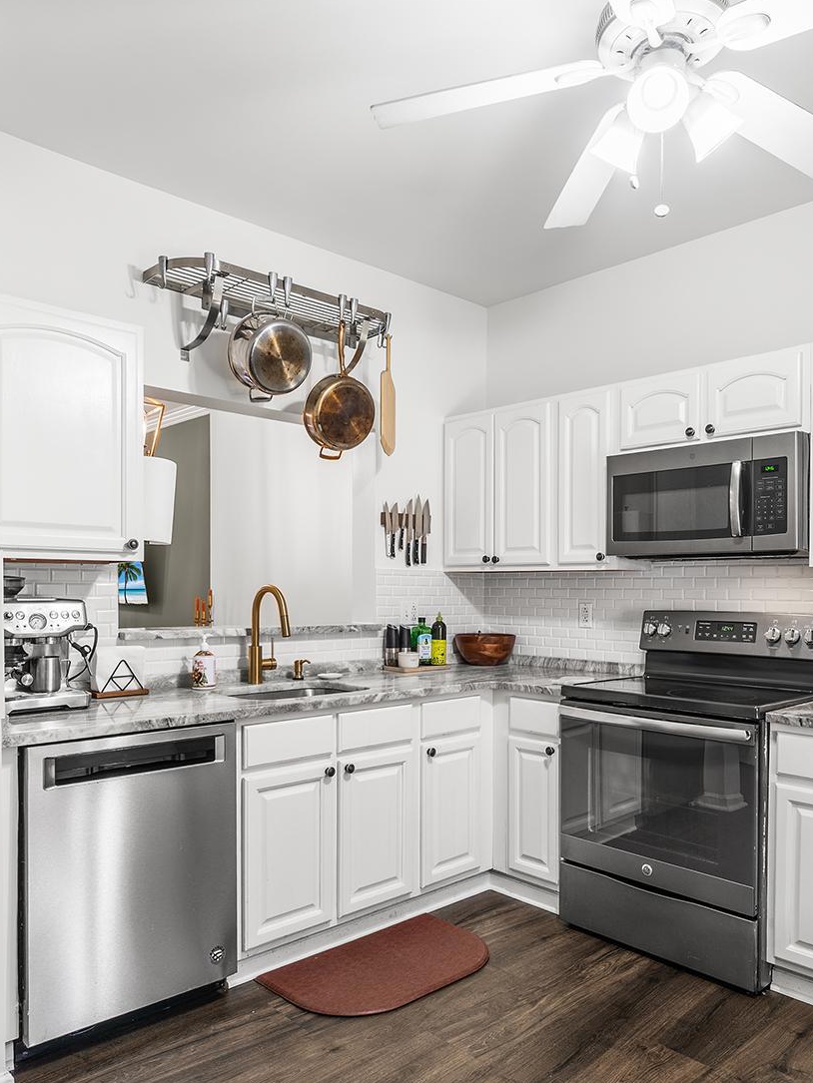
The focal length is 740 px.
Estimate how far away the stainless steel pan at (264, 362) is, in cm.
268.3
